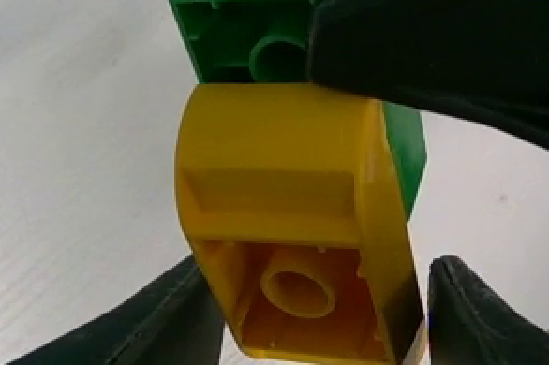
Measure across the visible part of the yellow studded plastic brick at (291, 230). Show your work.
Actual size ≈ 3.6 cm
Endpoints: (193, 249), (403, 210)
Size in the image = √((403 - 193)² + (249 - 210)²) = 214 px
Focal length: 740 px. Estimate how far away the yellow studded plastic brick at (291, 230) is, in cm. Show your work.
Distance = focal length × actual size / size in the image = 740 × 3.6 / 214 = 12.4 cm
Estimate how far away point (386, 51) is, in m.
0.100
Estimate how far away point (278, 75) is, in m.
0.122
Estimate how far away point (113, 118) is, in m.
0.217
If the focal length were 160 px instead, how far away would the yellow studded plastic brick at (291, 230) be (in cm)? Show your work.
Distance = focal length × actual size / size in the image = 160 × 3.6 / 214 = 2.7 cm
